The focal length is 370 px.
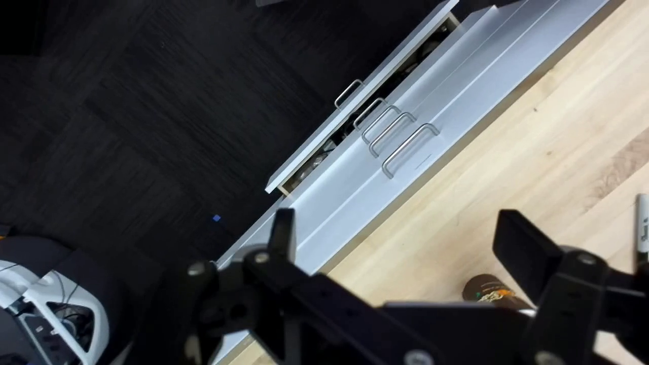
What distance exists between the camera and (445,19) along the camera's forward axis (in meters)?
1.08

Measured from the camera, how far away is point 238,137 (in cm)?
135.0

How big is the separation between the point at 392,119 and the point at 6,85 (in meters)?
1.34

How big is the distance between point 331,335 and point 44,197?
170.7 centimetres

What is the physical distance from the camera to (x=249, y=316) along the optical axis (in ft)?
0.38

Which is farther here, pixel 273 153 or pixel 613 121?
pixel 273 153

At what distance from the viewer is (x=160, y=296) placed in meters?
0.10

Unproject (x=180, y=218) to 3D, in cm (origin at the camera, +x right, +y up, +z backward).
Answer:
(-56.7, -13.6, -144.3)

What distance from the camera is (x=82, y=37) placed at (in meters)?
1.24

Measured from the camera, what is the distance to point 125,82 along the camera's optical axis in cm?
128.9

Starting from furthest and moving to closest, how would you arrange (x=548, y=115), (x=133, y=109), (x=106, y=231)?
(x=106, y=231) > (x=133, y=109) > (x=548, y=115)

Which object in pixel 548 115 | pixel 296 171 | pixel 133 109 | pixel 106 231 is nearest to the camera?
pixel 548 115

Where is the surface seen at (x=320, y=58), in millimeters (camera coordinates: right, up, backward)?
(-23, 431, -1276)

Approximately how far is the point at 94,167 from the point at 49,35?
0.46m

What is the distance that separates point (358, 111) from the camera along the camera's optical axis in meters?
1.19

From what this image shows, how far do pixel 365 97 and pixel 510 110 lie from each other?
0.71m

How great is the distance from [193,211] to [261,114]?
1.527 ft

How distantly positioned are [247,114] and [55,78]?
2.169 ft

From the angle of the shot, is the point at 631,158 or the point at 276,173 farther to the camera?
the point at 276,173

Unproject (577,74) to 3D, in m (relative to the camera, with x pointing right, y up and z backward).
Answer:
(0.312, 0.136, -0.464)

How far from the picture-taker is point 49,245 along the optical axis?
1.42 meters

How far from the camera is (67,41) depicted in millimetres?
1246

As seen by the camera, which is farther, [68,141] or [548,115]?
[68,141]
